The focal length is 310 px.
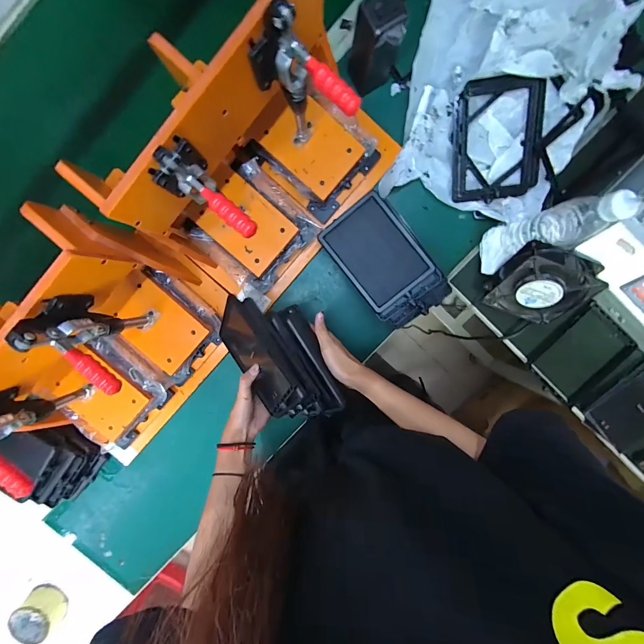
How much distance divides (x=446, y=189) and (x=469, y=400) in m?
0.966

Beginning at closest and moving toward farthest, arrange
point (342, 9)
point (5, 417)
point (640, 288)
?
1. point (5, 417)
2. point (640, 288)
3. point (342, 9)

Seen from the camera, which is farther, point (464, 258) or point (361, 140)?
point (464, 258)

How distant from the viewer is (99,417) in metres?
0.540

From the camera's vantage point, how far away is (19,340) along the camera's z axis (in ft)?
0.964

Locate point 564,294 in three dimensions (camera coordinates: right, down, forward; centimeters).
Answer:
(37.3, -4.3, 47.6)

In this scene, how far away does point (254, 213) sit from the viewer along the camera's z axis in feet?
1.631

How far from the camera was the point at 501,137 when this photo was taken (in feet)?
1.648

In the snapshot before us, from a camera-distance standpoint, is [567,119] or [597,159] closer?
[567,119]

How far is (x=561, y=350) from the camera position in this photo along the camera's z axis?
56.9 centimetres

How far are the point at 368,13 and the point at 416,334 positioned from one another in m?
1.127

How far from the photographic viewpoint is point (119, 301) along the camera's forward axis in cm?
51.1

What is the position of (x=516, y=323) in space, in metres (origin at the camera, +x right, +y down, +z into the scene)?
(0.352, 0.003, 0.559)

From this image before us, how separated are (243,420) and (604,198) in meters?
0.551

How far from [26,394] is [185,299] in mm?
254

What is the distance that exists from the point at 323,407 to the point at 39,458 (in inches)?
19.55

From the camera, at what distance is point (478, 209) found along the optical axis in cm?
53.8

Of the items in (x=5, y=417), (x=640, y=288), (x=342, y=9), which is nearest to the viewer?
(x=5, y=417)

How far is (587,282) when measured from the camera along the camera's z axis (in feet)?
1.478

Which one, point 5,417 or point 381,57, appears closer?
point 5,417

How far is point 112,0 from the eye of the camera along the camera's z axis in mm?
564

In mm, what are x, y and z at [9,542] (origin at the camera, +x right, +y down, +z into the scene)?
(-938, 661, 930)

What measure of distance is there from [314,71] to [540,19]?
14.05 inches
